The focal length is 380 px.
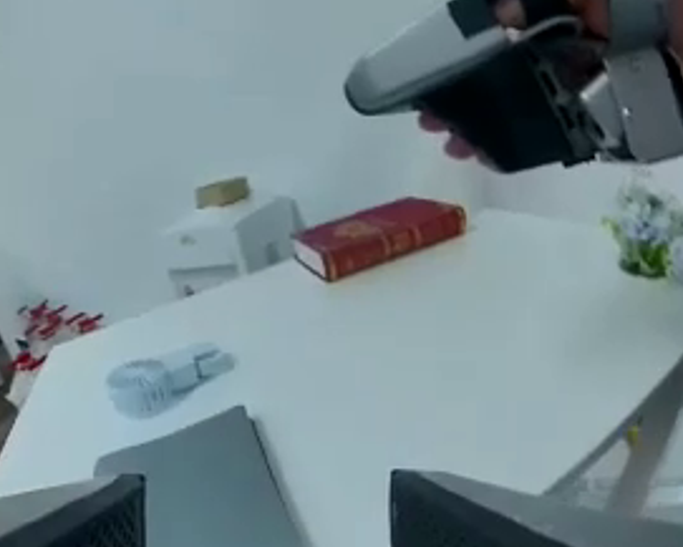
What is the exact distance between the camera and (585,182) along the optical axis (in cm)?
82.6

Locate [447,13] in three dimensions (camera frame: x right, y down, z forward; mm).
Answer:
(48, -108, 144)

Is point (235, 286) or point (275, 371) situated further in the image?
point (235, 286)

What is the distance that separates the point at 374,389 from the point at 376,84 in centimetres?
27.4

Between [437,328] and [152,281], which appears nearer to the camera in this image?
[437,328]

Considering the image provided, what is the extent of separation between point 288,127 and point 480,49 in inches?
37.89

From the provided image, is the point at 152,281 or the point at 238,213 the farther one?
the point at 152,281

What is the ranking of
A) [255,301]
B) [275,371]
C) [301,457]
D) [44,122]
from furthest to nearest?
[44,122] → [255,301] → [275,371] → [301,457]

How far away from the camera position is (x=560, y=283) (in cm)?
46.5

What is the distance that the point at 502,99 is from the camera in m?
0.181

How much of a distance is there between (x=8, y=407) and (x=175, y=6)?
2.487m

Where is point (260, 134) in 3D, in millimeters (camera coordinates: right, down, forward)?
(-228, -411, 1068)

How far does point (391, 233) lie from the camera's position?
2.093 ft

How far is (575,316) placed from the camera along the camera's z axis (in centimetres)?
39.7

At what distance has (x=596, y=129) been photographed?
0.169 m

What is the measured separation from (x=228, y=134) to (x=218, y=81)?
0.540ft

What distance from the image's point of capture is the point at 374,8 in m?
0.822

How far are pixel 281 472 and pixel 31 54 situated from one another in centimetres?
198.3

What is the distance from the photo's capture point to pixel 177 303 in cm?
66.1

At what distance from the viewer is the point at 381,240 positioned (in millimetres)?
630

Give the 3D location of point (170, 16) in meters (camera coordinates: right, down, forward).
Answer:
(-0.503, -0.816, 0.980)

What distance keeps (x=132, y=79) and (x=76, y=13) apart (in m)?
0.409

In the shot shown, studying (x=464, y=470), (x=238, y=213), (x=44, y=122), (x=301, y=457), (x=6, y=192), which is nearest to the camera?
(x=464, y=470)
